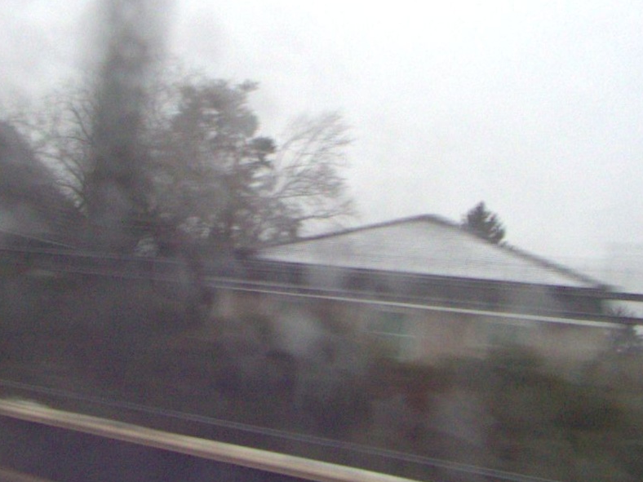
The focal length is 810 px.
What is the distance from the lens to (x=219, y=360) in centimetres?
830

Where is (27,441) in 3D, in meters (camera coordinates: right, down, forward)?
(-2.50, 1.62, 6.45)

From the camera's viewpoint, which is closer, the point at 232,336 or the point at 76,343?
the point at 76,343

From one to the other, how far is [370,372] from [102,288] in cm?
269

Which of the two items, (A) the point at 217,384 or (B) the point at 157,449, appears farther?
(A) the point at 217,384

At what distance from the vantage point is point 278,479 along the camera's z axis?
222 inches

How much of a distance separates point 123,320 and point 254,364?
2013 mm

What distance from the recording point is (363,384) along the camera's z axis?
7724mm

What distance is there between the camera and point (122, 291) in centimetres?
781

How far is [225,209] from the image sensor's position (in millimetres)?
20192

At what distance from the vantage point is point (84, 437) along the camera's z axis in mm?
6245

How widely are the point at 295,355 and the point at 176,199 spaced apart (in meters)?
10.9

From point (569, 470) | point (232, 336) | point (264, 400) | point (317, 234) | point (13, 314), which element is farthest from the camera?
point (317, 234)

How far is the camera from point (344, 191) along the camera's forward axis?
154ft

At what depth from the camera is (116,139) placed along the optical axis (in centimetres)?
790

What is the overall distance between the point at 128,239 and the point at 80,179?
81 cm

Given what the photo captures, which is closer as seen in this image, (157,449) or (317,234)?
(157,449)

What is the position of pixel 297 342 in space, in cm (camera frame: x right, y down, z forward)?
(-26, 97, 806)

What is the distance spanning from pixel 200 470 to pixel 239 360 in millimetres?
2441

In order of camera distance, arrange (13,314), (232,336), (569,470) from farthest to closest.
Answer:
1. (13,314)
2. (232,336)
3. (569,470)

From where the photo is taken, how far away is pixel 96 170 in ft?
25.8

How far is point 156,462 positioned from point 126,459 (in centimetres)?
27

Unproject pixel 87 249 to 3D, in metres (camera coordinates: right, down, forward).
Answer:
(-2.31, 0.07, 7.74)
